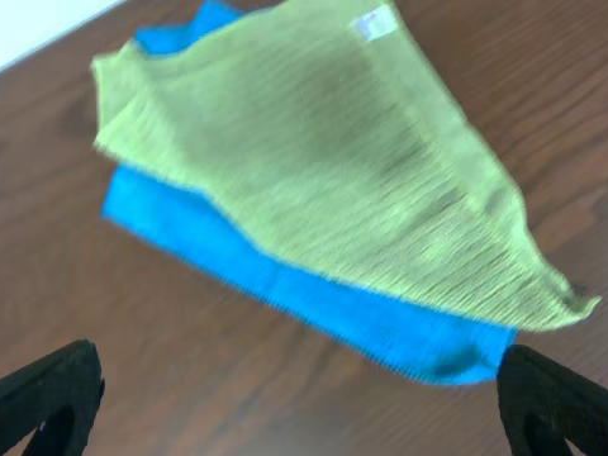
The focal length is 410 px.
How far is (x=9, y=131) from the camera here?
1.047 feet

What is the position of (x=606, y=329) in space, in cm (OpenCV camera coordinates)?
(18.7, 6.3, 25.6)

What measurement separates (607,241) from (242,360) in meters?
0.249

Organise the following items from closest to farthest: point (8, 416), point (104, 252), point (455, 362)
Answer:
point (8, 416) → point (455, 362) → point (104, 252)

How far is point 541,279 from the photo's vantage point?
0.248 meters

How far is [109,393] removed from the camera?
0.884 ft

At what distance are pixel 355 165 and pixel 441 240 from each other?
74 mm

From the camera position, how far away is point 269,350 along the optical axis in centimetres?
26.8

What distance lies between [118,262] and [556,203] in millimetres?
303

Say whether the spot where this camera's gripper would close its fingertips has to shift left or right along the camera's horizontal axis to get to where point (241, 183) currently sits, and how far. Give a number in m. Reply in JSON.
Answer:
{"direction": "left", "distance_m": 0.041}

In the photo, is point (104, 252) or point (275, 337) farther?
point (104, 252)

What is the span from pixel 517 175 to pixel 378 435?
0.193 metres

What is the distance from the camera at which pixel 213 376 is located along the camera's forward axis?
10.51 inches

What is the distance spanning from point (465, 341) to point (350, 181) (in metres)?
0.123

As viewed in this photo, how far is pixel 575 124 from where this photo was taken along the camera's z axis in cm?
28.6

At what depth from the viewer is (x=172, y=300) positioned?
0.917ft

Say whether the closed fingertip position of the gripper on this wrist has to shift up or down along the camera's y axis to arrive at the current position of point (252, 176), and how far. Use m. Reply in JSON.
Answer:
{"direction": "up", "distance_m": 0.069}

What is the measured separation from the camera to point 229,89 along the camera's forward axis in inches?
11.42

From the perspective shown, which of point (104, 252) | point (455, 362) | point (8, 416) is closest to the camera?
point (8, 416)

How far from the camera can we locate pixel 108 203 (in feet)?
0.973

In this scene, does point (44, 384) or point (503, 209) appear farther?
point (503, 209)

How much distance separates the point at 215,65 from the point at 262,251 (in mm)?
139

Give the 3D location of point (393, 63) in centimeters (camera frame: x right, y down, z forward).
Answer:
(6.2, -11.5, 28.7)

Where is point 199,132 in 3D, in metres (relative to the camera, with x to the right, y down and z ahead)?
(-0.072, -0.066, 0.279)

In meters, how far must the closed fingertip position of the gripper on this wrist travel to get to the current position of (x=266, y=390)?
0.183

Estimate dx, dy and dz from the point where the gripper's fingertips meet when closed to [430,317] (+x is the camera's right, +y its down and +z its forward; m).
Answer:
(0.081, 0.021, 0.163)

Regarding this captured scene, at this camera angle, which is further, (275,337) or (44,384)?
(275,337)
